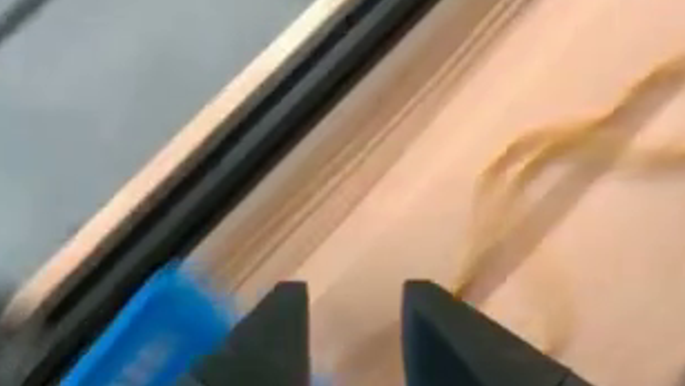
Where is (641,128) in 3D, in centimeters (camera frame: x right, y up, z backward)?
(10.3, 2.2, -25.5)

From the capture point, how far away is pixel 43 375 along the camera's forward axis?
0.253m

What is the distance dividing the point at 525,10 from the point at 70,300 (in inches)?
8.14

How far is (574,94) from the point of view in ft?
0.876

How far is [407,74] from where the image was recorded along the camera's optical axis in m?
0.287

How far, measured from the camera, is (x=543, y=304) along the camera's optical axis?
238mm

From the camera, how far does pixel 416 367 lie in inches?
3.79

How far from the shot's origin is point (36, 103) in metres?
1.510

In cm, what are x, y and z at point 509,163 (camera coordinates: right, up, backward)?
(5.9, 1.0, -26.1)

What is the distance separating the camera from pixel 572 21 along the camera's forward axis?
280 mm

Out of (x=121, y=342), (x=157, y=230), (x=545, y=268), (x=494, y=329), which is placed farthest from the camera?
(x=157, y=230)

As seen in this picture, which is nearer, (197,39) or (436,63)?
(436,63)

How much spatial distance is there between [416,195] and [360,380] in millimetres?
69

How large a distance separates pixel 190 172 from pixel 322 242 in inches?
2.21

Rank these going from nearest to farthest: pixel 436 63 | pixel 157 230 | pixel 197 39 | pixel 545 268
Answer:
pixel 545 268 < pixel 157 230 < pixel 436 63 < pixel 197 39

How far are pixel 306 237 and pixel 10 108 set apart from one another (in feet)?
4.786

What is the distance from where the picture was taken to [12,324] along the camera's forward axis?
25.0 centimetres

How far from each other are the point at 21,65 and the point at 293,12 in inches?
25.20

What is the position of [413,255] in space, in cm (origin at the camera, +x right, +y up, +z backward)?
(2.4, -2.2, -25.5)

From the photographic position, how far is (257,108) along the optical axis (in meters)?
0.276

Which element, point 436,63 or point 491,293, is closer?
point 491,293

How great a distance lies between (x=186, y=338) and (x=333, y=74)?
0.121 meters

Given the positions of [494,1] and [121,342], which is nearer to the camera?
[121,342]
